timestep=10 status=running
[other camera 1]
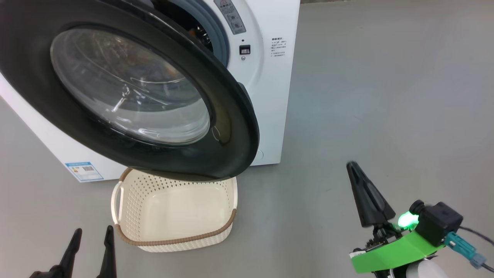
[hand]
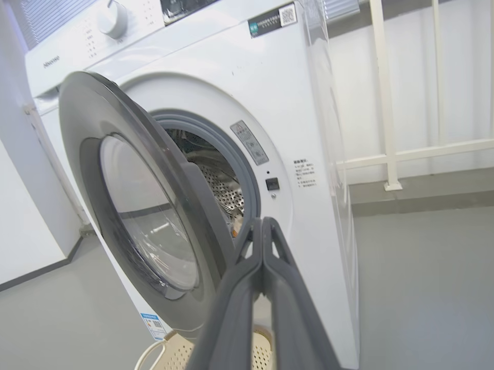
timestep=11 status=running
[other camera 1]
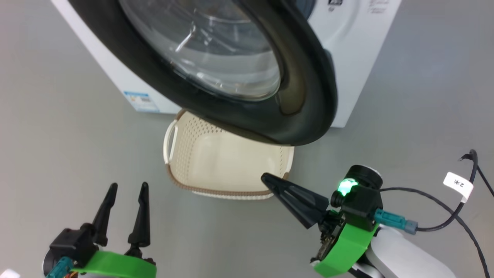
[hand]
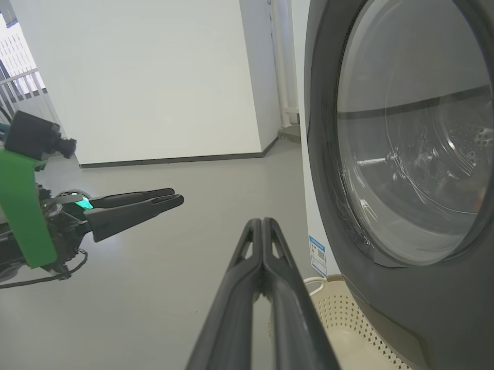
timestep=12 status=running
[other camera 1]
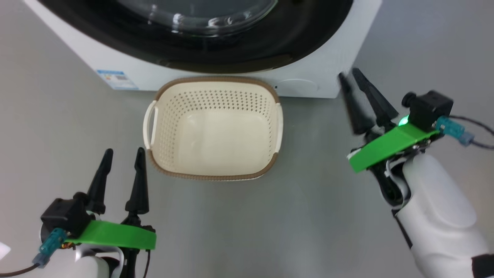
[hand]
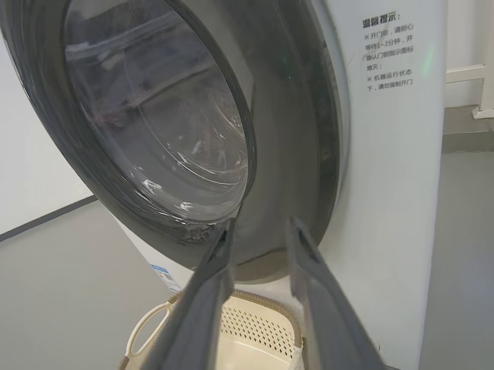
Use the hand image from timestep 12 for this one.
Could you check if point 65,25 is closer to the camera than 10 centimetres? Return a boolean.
False
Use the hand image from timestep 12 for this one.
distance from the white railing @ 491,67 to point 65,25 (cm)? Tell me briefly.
Measured in 3D, the distance from the white railing @ 491,67 to point 65,25 is 101.6 centimetres.
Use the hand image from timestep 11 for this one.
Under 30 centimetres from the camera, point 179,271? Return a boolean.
False
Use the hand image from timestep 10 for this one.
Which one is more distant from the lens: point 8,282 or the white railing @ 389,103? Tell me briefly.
Depth comparison of point 8,282 and the white railing @ 389,103: the farther is point 8,282.
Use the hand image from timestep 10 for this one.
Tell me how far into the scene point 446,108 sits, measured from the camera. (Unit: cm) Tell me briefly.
Relative to the camera, point 446,108 sits at a depth of 96.7 centimetres.
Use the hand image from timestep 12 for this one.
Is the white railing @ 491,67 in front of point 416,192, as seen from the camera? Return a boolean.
False
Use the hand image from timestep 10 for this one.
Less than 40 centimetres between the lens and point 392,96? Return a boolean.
False
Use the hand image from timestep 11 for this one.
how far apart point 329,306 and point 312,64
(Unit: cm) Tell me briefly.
The distance separating point 329,306 and point 312,64 is roughly 46.8 centimetres.
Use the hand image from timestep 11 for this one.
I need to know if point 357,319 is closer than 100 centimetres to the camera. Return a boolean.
True
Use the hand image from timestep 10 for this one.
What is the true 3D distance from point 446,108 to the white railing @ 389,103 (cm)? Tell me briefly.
Point 446,108 and the white railing @ 389,103 are 23.3 centimetres apart.
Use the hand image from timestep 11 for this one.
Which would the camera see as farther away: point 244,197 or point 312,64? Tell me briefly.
Given point 244,197 and point 312,64, the farther one from the lens is point 244,197.
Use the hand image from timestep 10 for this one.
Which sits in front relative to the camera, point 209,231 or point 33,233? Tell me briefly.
Comparing point 209,231 with point 33,233, the nearer to the camera is point 209,231.
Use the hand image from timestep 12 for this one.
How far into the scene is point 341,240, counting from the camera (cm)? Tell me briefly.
The estimated depth of point 341,240 from the camera is 26.9 centimetres.
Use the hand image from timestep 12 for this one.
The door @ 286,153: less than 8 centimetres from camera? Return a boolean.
False
